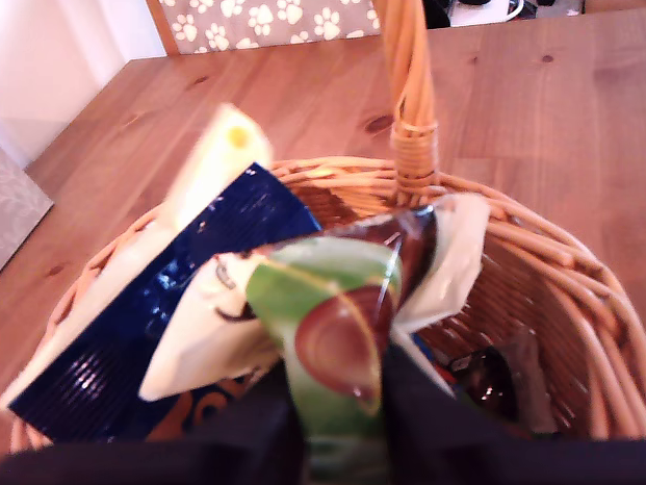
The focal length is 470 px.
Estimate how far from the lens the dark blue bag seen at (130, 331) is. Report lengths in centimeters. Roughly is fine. 14 centimeters
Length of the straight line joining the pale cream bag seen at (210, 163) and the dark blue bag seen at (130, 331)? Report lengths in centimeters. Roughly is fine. 6 centimeters
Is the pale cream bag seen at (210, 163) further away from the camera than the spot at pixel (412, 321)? yes
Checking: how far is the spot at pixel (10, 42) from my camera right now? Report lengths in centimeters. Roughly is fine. 50 centimeters
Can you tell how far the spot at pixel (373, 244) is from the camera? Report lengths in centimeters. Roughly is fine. 11 centimeters
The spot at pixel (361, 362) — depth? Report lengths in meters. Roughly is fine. 0.09 meters
